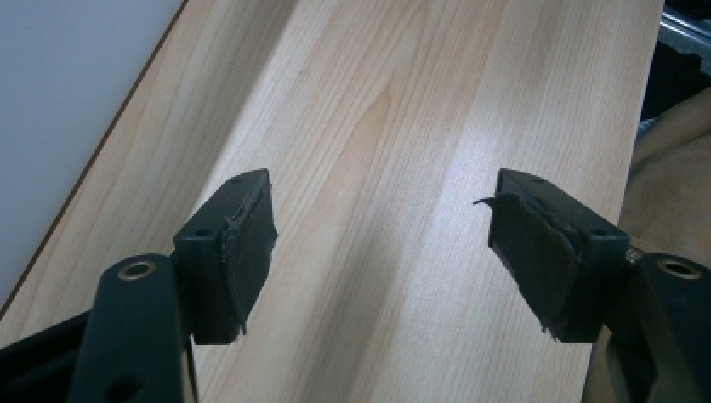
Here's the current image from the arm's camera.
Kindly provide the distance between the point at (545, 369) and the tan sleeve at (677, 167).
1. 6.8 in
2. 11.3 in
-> 1.
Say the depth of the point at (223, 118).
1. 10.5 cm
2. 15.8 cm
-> 2.
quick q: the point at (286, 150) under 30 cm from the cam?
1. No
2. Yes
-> 2.
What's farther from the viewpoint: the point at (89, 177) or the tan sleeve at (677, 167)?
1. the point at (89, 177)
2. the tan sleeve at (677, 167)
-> 2.
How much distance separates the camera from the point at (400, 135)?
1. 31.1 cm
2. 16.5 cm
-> 2.
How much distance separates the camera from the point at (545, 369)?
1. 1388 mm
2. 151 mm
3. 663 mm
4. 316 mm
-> 2.
